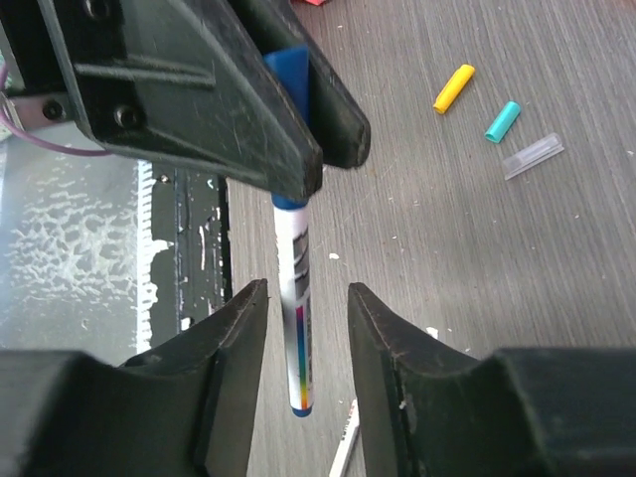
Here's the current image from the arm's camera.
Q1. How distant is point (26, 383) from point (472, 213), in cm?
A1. I'd say 31.2 centimetres.

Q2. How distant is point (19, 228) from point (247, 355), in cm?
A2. I'd say 69.5 centimetres.

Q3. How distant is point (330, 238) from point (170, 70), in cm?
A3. I'd say 26.4 centimetres.

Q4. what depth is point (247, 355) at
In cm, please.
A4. It's 7.9 centimetres away.

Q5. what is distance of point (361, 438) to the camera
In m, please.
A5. It's about 0.079 metres away.

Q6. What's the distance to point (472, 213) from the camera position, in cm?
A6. Around 30.5 centimetres.

